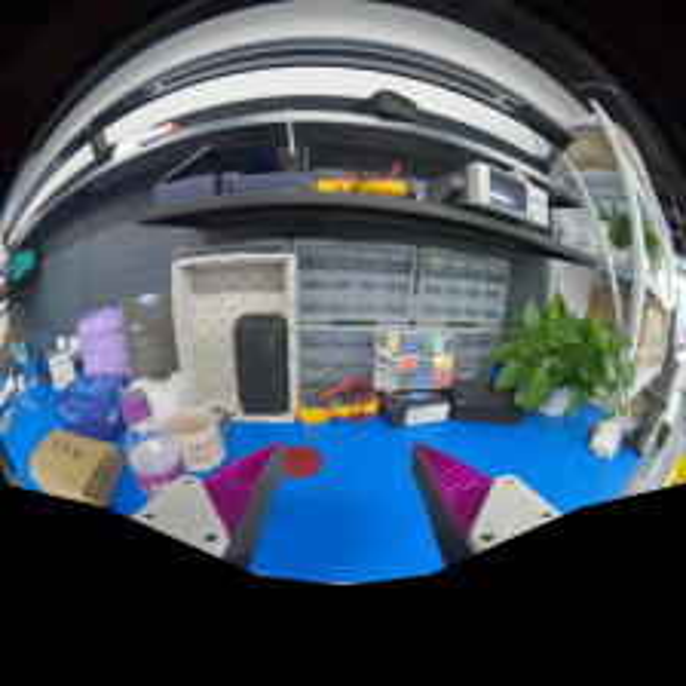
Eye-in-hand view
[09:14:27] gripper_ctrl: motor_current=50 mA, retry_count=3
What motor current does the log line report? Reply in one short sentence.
The log line reports a motor current of 50 mA.
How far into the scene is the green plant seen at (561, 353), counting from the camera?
46.2 centimeters
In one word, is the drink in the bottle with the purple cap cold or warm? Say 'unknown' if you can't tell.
Unknown
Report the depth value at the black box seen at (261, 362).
50.6 centimeters
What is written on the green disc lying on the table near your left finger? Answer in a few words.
The disc is red, not green.
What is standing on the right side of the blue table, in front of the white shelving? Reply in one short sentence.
It is a leafy potted plant.
